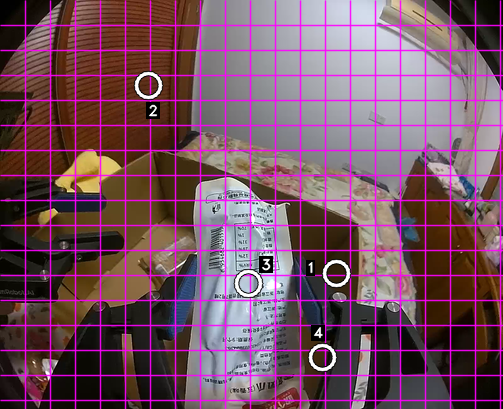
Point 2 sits 772 millimetres from the camera.
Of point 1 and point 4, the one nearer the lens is point 4.
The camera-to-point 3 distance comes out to 111 millimetres.
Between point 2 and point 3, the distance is 1088 millimetres.
